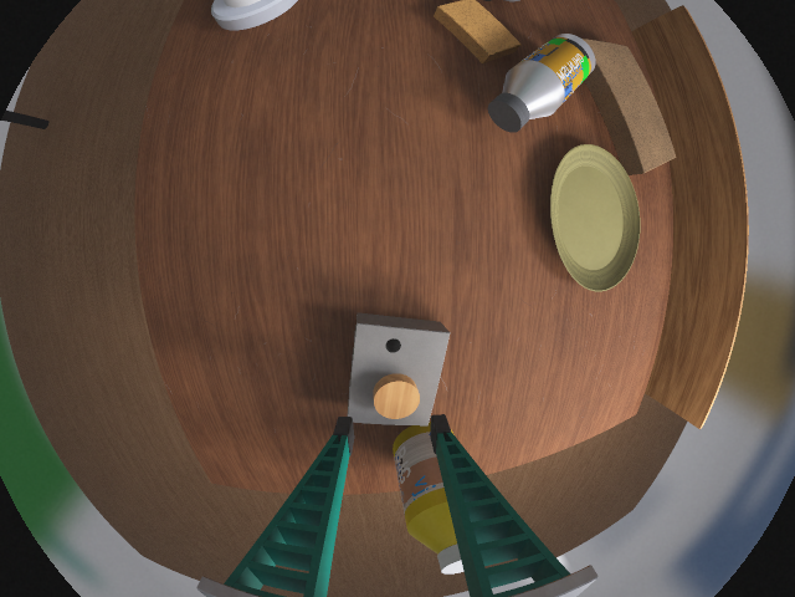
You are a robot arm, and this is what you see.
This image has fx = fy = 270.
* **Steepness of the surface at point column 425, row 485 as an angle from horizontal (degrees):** 90
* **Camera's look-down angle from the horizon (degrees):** 75
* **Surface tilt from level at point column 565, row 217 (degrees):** 0
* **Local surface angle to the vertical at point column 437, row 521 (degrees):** 35
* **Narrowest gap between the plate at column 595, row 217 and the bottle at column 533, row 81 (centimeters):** 3.6
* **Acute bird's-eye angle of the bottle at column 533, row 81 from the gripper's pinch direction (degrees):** 47
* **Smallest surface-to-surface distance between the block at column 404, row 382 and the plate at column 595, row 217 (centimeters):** 11.6
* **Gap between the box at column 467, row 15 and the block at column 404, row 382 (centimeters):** 23.3
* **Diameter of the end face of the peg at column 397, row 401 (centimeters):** 3.3
